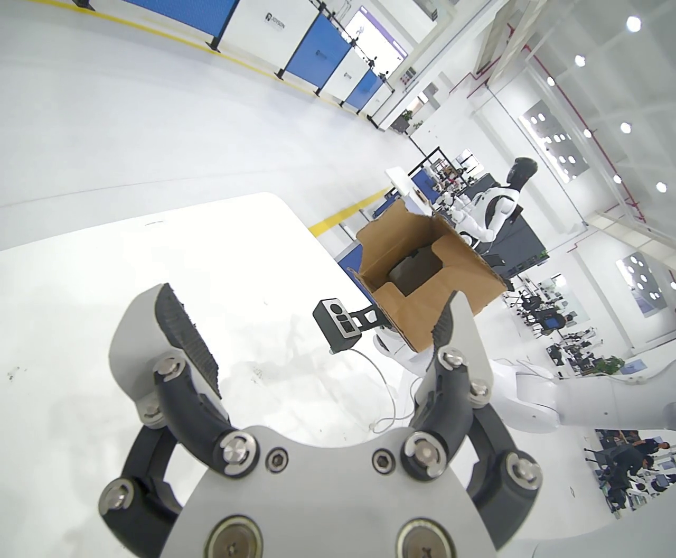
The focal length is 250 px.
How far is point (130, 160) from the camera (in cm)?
125.4
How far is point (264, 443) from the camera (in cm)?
6.3
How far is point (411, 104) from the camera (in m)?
5.926
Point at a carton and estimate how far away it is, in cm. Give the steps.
Pixel: (444, 266)
Opposite edges: (378, 304), (460, 237)
Size in pixels = √((460 - 378)² + (304 - 237)²) = 106 px
True size ≈ 8.3 cm
Depth = focal length × true size / size in pixels = 250 × 8.3 / 106 = 19.6 cm
